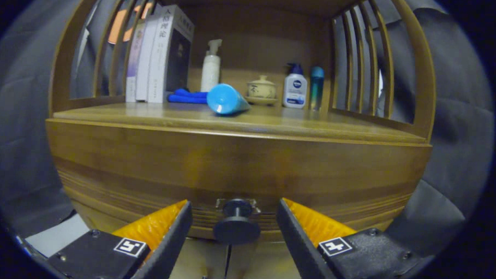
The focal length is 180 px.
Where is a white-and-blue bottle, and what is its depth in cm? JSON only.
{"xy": [294, 88], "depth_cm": 42.3}
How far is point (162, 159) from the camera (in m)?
0.138
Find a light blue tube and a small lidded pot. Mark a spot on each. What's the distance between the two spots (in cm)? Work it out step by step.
Light blue tube: pixel (226, 99), depth: about 16.6 cm
Small lidded pot: pixel (262, 88), depth: about 39.2 cm
Difference across the image: about 10.7 cm
Depth difference = 39.2 - 16.6 = 22.6 cm
Total distance = sqrt(difference across the image^2 + depth difference^2) = sqrt(10.7^2 + 22.6^2) = 25.0 cm
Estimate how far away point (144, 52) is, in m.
0.299
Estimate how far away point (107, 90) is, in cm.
27.3
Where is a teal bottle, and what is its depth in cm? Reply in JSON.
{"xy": [316, 87], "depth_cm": 43.7}
